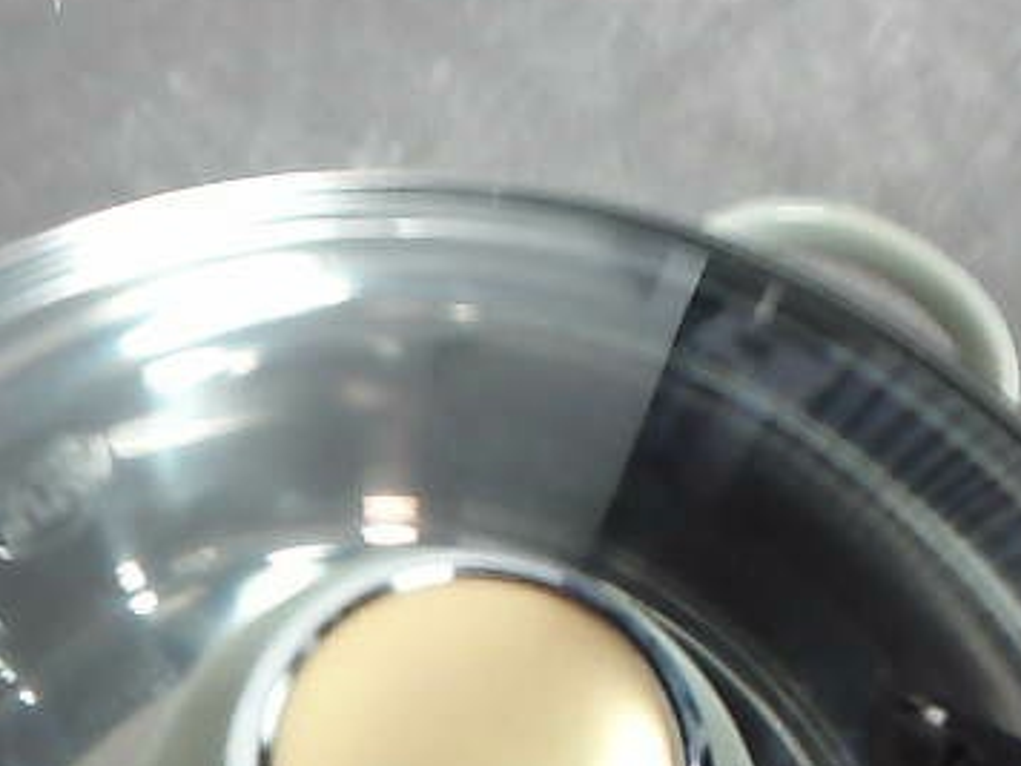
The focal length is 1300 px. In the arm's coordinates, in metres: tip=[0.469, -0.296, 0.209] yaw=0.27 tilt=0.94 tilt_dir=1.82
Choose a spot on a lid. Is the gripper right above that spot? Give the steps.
Lid: at (357, 724)
Where the gripper would land: (430, 727)
Offset right in the image ≈ -0.007 m
Offset up in the image ≈ -0.002 m
Image right, in the arm's axes = (cos(yaw), sin(yaw)) = (cos(0.27), sin(0.27)) = (0.964, 0.267)
Image up, in the arm's axes = (-sin(yaw), cos(yaw)) = (-0.267, 0.964)
Move = offset right × image right + offset up × image up = -0.007 × (0.964, 0.267) + (-0.002) × (-0.267, 0.964) = (-0.006, -0.004) m
Goal = tip + move = (0.469, -0.296) + (-0.006, -0.004) = (0.463, -0.300) m
Length of the move = √((-0.006)² + (-0.004)²) = 0.007 m
Lined up (within 0.02 m)? 0.007 < 0.02, so yes
